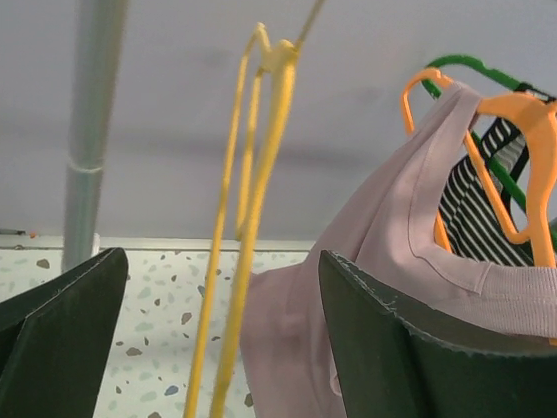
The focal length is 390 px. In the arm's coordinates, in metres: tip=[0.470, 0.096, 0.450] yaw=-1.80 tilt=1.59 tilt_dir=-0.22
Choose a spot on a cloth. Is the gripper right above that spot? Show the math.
Cloth: at (382, 229)
Where the gripper would land: below the image
Error right in the image ≈ 0.184 m
Error up in the image ≈ 0.139 m
Image right, in the arm's axes = (cos(yaw), sin(yaw)) = (cos(-1.80), sin(-1.80)) = (-0.227, -0.974)
Image up, in the arm's axes = (-sin(yaw), cos(yaw)) = (0.974, -0.227)
Move = error right × image right + error up × image up = 0.184 × (-0.227, -0.974) + 0.139 × (0.974, -0.227) = (0.094, -0.211) m
New position = tip + move = (0.470, 0.096) + (0.094, -0.211) = (0.564, -0.115) m
Distance to move = √(0.094² + (-0.211)²) = 0.231 m
Lined up (within 0.02 m)? 0.231 ≥ 0.02, so no
